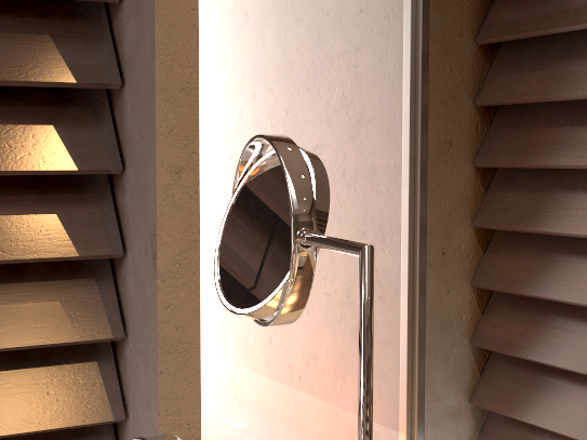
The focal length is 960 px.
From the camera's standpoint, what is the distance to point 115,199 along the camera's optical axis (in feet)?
7.21

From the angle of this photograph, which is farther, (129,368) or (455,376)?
(455,376)

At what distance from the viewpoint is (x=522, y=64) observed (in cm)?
295

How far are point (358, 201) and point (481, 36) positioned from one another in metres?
0.65

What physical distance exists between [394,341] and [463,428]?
0.39 meters

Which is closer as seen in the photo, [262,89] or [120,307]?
[120,307]

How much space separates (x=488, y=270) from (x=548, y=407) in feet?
1.49

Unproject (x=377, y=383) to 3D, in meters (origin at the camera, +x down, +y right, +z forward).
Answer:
(0.50, 0.26, 2.97)

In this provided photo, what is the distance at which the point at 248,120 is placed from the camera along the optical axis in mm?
2682

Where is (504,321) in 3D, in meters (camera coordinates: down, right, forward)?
(0.31, 0.65, 3.03)

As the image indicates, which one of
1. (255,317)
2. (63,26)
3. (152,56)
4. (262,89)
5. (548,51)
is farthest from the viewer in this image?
(548,51)

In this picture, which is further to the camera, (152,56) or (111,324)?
(111,324)

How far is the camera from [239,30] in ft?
8.70

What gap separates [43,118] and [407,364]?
146cm

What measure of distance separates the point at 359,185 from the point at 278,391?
0.66 metres

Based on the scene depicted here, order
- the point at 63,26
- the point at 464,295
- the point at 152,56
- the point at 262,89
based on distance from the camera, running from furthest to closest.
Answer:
the point at 464,295 → the point at 262,89 → the point at 63,26 → the point at 152,56

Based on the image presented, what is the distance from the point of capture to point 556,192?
2849 millimetres

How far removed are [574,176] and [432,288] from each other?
0.54 metres

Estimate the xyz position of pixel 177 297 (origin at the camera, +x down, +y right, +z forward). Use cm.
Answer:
(17, -25, 202)

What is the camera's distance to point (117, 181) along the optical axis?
7.16 ft

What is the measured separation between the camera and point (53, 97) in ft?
6.97

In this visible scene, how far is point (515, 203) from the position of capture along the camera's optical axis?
2963 mm

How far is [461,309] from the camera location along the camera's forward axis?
121 inches
